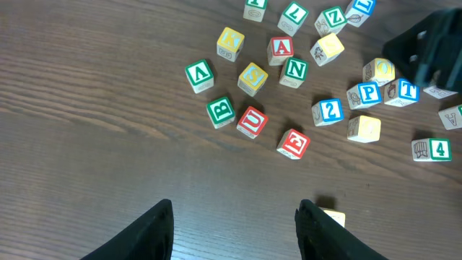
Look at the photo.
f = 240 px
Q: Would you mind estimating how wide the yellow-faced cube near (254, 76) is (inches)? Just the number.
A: 1.3
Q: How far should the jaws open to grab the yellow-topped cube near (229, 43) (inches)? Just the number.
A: 1.3
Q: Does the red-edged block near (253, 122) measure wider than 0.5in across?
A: yes
